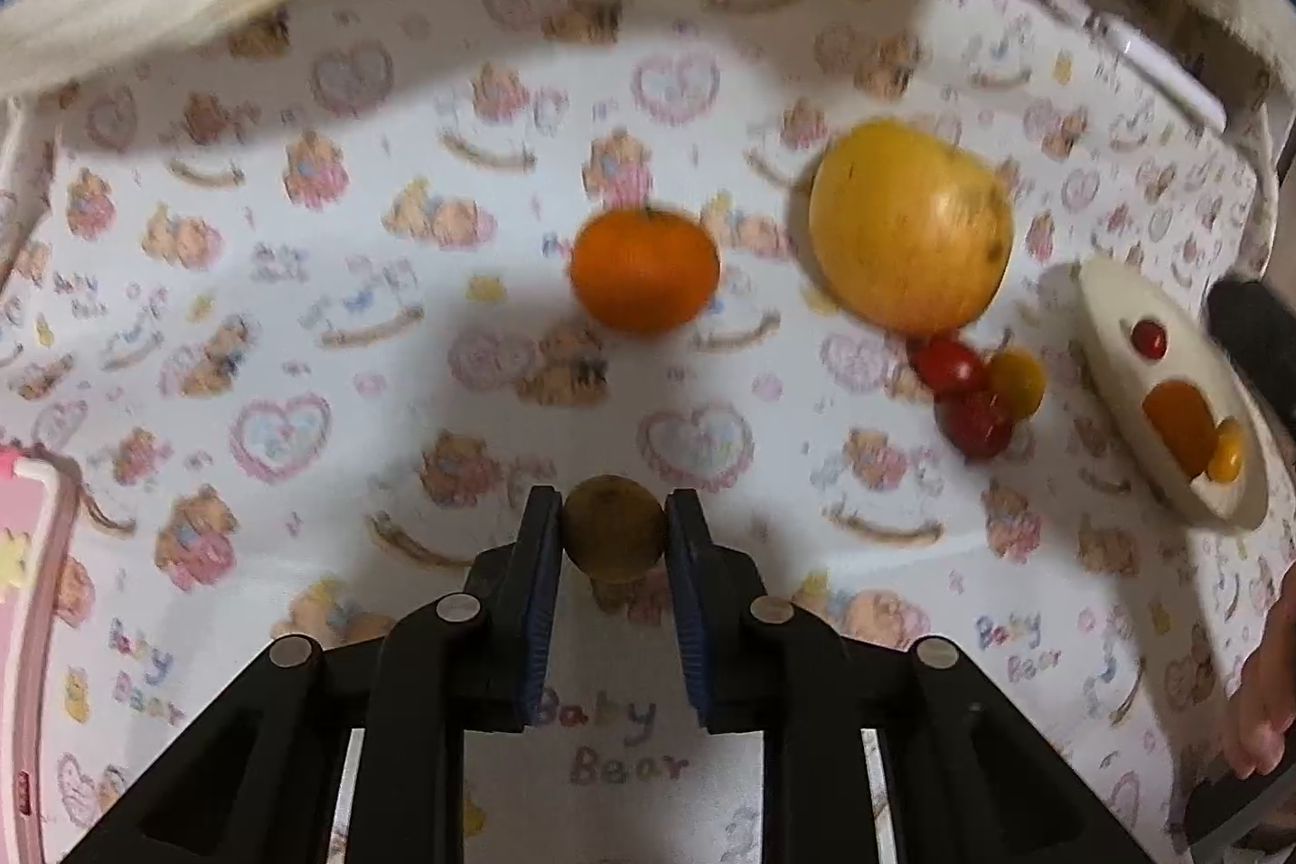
| width (the tangerine) (inches) | 2.0 |
| range the big yellow grapefruit near [913, 223] to the small yellow fruit near [615, 536] (inches) | 5.6 |
| far object the tangerine vs the small yellow fruit | tangerine |
| the big yellow grapefruit depth (inches) | 6.5 |
